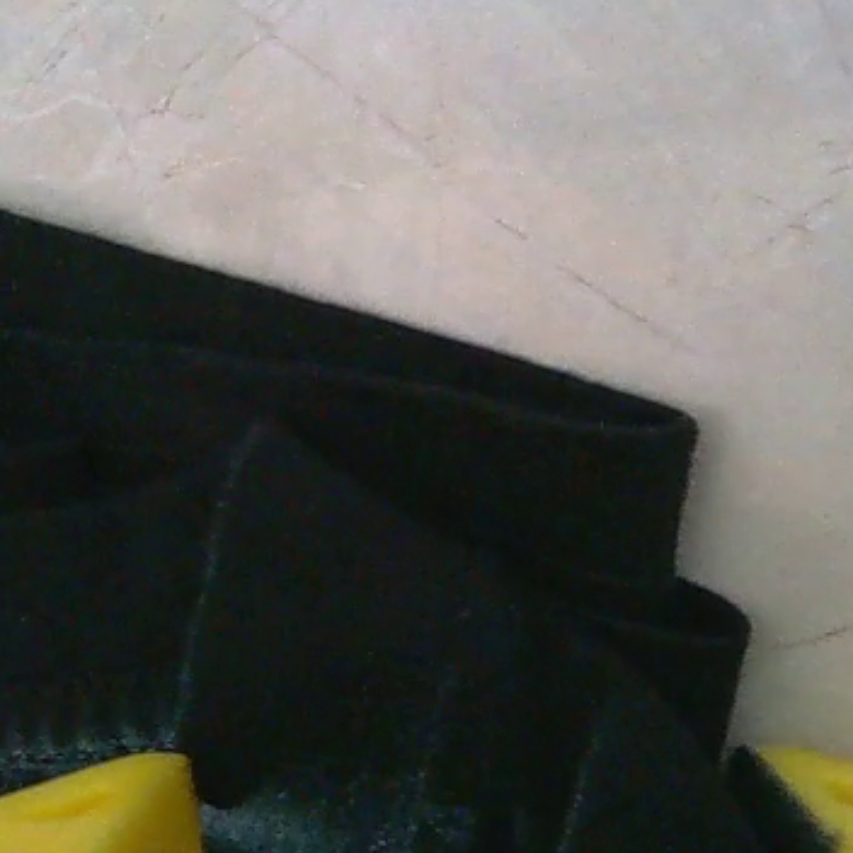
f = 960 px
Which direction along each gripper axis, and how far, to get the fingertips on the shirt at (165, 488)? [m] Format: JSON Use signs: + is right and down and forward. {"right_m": -0.037, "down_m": -0.014, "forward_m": 0.038}
